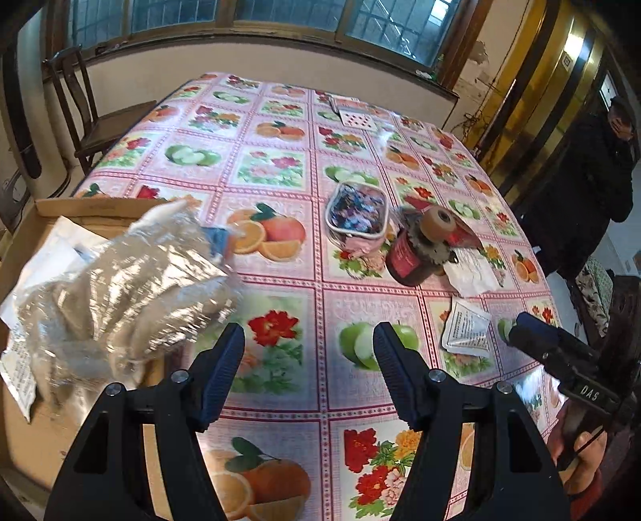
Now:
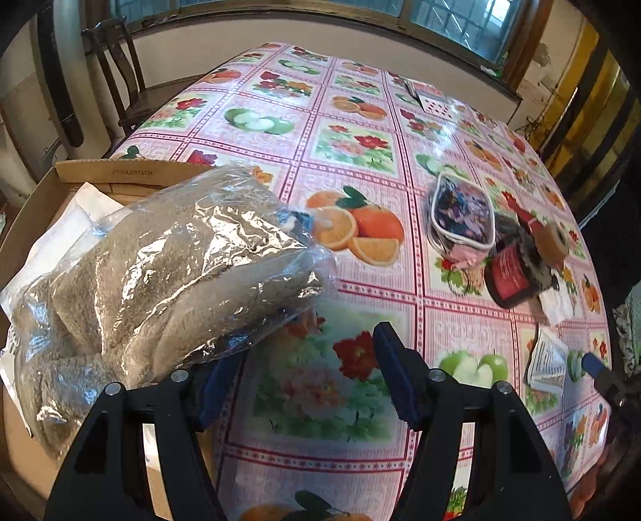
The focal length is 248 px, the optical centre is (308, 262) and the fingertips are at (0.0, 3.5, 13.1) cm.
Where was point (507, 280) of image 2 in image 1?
[402, 261]
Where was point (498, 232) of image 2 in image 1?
[403, 223]
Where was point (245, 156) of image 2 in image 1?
[181, 187]
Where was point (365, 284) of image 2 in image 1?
[271, 276]
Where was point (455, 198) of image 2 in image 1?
[351, 200]
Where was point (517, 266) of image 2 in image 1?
[407, 248]
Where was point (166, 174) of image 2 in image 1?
[124, 208]
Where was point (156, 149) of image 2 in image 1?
[113, 186]
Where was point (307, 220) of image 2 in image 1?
[225, 233]
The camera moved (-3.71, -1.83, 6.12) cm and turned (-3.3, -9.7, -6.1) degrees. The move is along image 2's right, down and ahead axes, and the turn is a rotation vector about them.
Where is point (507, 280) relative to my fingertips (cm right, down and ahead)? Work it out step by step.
In image 1: (402, 261)
Lens distortion: too large to triangulate
Depth by eye ≈ 16.6 cm
Right of the camera ≈ 17.7 cm
Down from the camera ≈ 1.6 cm
From the fingertips = (right, down, depth) - fingertips = (17.7, 1.6, 16.6) - (0.0, 3.5, 13.1) = (17.7, -1.9, 3.5) cm
Between the fingers? no
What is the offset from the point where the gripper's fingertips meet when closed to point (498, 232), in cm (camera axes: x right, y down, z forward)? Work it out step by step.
In image 1: (403, 223)
Lens distortion: too large to triangulate
Depth by eye ≈ 22.3 cm
Right of the camera ≈ 22.2 cm
Down from the camera ≈ -3.5 cm
From the fingertips = (right, down, depth) - fingertips = (22.2, -3.5, 22.3) - (0.0, 3.5, 13.1) = (22.2, -7.0, 9.2) cm
Between the fingers? no
